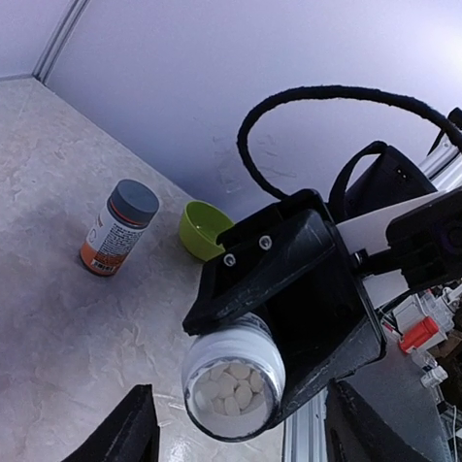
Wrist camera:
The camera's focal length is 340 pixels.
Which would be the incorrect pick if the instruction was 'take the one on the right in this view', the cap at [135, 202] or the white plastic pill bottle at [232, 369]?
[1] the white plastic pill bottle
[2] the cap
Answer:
2
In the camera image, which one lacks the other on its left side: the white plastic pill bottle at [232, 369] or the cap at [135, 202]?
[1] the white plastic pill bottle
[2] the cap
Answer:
2
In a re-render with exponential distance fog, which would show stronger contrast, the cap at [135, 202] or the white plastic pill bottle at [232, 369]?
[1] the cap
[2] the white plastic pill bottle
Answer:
2
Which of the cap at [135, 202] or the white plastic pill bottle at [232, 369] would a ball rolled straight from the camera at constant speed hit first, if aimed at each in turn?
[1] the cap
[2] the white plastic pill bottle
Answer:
2
